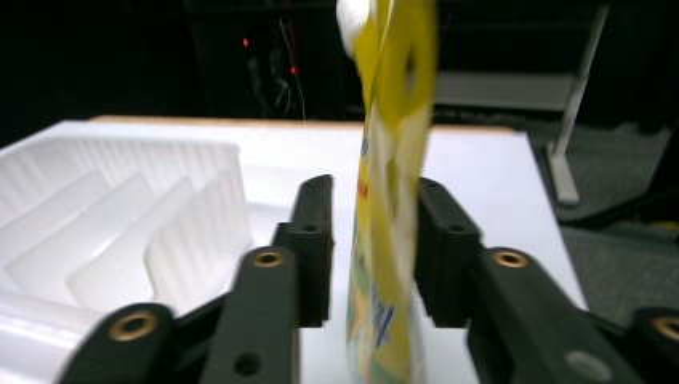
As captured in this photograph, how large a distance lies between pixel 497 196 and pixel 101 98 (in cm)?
156.9

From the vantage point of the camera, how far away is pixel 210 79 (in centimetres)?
148.5

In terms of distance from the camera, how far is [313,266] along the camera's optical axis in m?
0.077

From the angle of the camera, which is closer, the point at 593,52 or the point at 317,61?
the point at 593,52

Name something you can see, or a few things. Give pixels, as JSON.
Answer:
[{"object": "pouch", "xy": [388, 199]}]

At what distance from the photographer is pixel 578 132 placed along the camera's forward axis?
182.7 cm

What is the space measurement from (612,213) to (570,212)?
0.556 ft

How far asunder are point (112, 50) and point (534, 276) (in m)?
1.681

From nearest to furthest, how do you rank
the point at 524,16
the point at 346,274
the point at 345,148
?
the point at 346,274 → the point at 345,148 → the point at 524,16

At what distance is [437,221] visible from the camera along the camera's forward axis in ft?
0.256

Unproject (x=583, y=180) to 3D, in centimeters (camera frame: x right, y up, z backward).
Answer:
(104.4, 5.0, -147.4)

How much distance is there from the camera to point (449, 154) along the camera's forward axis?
42.0 centimetres

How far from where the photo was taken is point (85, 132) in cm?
57.8

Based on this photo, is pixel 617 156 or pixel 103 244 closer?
pixel 103 244

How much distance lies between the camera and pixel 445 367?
212mm

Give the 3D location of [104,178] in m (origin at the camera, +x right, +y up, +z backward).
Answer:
(-0.229, 0.013, -0.339)

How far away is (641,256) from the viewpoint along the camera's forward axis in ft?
3.573

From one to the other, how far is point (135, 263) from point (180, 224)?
0.283 feet
